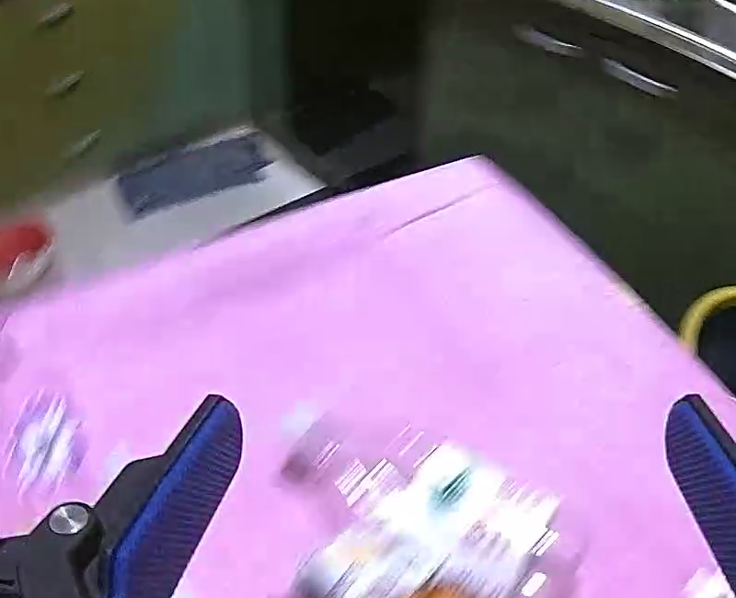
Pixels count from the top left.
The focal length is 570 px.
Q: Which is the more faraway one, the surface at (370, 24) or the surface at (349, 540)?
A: The surface at (370, 24)
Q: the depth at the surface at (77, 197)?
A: 67.0 in
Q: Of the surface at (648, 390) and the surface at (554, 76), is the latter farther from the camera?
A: Yes
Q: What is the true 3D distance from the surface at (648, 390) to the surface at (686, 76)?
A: 22.2 in
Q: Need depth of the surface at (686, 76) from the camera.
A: 26.6 in
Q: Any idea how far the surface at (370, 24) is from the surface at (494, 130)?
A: 16.6 in
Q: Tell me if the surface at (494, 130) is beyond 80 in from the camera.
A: No
